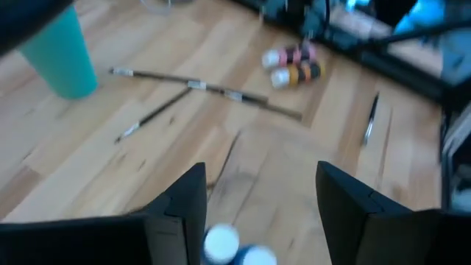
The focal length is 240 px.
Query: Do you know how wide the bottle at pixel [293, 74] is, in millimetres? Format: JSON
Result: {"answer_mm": 32}
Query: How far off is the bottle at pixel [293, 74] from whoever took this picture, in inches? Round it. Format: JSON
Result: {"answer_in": 16}
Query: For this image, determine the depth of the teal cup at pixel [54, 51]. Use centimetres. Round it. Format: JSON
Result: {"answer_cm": 26}
